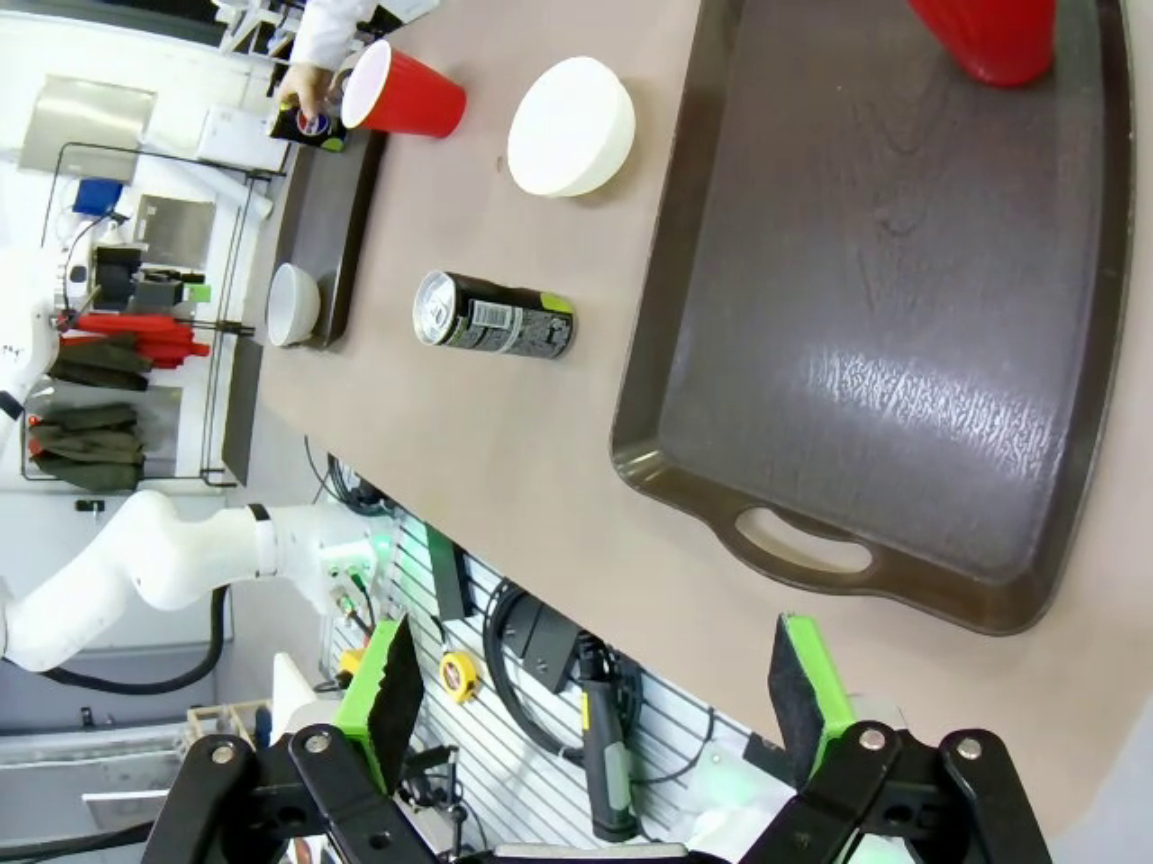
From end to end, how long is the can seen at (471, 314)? Approx. 119 millimeters
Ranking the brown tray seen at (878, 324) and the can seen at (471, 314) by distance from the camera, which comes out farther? The can
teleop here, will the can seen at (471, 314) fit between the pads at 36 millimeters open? No
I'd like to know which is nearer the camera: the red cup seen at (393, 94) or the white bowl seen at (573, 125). The white bowl
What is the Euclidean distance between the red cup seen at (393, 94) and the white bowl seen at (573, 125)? Approx. 246 millimeters
